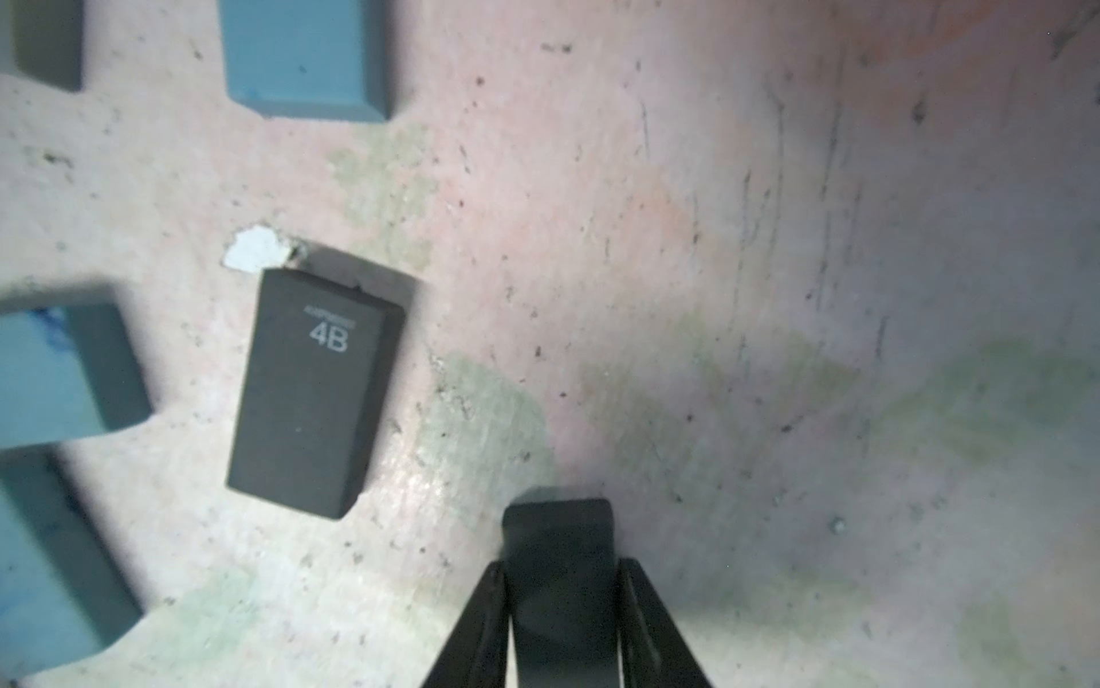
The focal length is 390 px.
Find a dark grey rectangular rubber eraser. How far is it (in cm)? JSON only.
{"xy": [326, 335], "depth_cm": 7.7}
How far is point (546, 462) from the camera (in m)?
0.09
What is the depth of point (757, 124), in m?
0.08
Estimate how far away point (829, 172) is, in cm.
8.1
